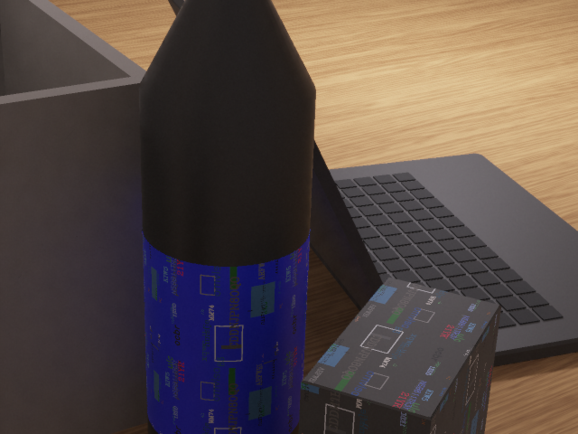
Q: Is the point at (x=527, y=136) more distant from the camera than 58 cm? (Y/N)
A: Y.
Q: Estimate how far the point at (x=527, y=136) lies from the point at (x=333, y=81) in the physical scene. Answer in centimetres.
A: 24.4 cm.
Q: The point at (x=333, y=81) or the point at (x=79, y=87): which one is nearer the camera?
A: The point at (x=79, y=87).
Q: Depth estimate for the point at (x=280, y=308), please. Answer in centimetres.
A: 58.0 cm.
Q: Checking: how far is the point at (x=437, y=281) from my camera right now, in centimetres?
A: 84.4 cm.
